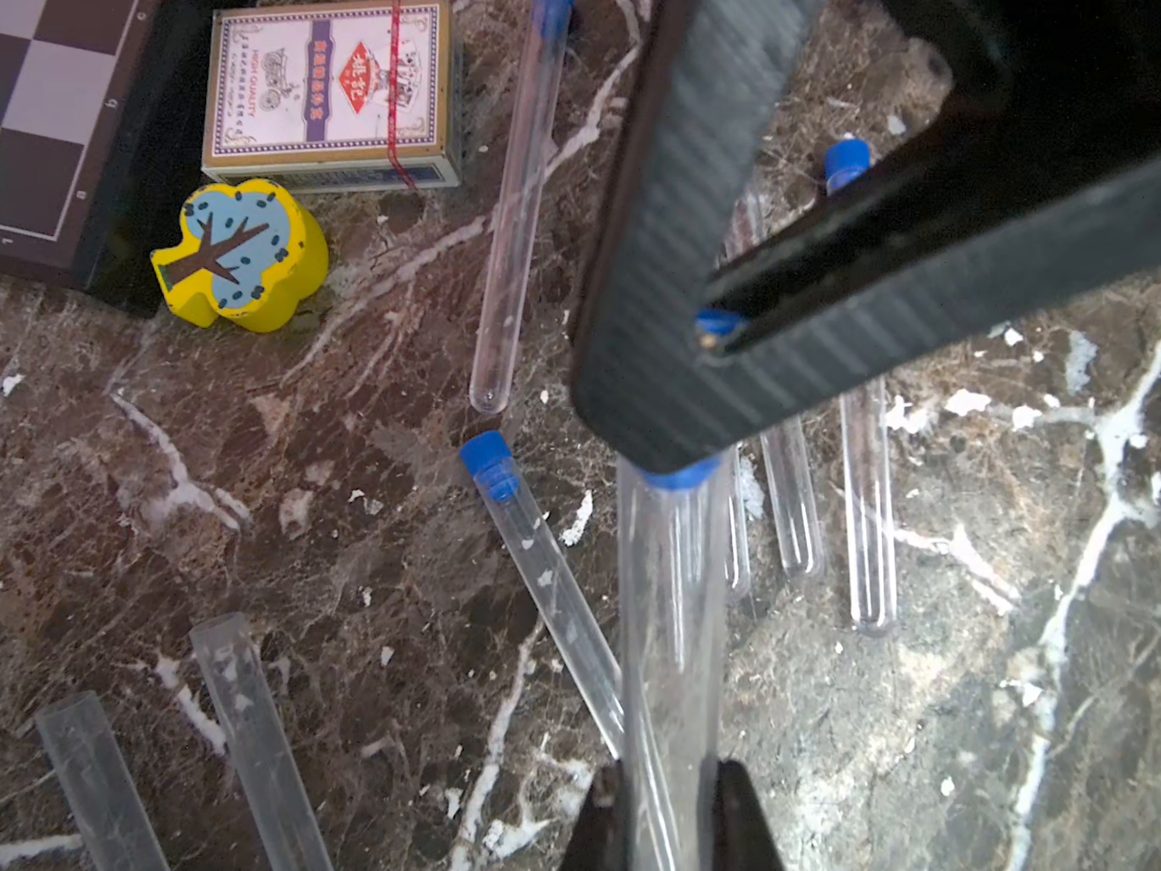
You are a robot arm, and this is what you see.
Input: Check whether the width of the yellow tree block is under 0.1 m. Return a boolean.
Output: True
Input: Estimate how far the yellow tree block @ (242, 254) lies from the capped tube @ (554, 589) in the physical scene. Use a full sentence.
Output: The direct distance between the capped tube and the yellow tree block works out to 0.158 m.
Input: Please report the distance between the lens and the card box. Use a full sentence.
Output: The depth at the card box is 0.206 m.
